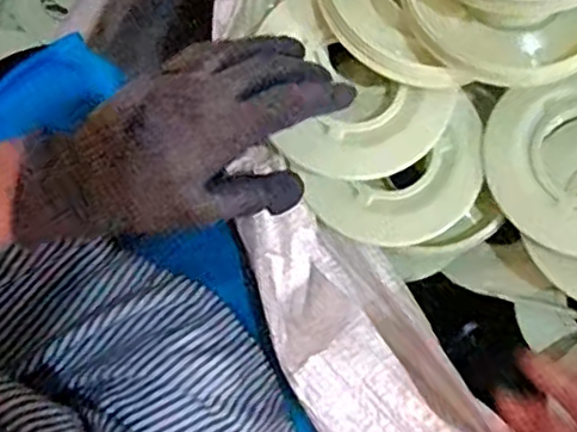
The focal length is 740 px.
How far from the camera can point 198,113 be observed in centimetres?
38.4

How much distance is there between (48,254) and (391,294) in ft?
0.745

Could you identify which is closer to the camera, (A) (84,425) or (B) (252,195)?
(B) (252,195)

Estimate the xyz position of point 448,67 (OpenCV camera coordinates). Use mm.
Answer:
(99, -92, 450)

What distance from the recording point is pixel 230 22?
496mm

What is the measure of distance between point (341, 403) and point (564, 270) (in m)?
0.177

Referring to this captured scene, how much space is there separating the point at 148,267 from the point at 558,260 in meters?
0.272

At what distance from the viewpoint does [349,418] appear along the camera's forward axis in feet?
1.459

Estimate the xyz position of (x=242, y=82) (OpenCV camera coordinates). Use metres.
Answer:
(-0.025, -0.073, 0.400)

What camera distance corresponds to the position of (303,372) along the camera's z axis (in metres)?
0.446

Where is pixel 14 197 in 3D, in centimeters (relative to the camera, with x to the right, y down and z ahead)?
(-13.5, -1.0, 37.1)

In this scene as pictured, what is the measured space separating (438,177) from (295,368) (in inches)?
6.14

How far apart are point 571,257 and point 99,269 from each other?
1.008 ft

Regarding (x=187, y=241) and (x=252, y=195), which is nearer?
(x=252, y=195)

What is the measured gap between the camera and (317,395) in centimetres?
44.4

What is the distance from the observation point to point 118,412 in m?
0.496

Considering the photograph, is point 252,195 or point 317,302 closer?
point 252,195

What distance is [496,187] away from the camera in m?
0.500

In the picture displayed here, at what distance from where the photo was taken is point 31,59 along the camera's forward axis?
1.603 ft

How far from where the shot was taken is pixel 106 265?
49.8cm

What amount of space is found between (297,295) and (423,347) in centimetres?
9.3
